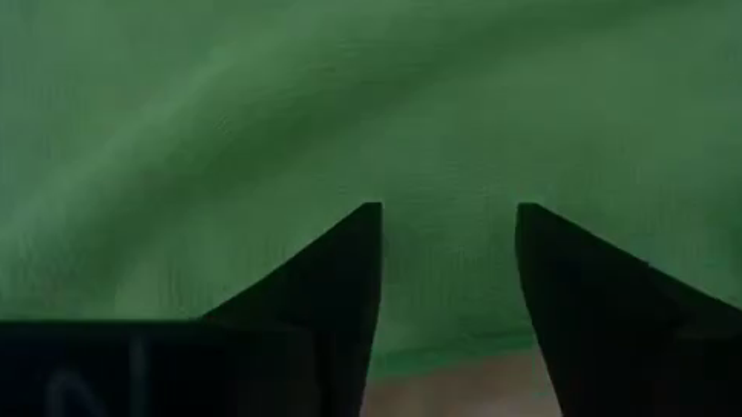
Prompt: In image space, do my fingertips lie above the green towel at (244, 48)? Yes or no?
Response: no

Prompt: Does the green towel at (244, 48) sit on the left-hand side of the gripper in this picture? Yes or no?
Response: yes

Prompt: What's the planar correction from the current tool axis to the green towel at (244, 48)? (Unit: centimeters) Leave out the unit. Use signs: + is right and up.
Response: [-5.3, 3.6]

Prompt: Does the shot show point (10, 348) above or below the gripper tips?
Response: below

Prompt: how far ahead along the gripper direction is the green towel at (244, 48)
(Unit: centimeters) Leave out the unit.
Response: 2.9

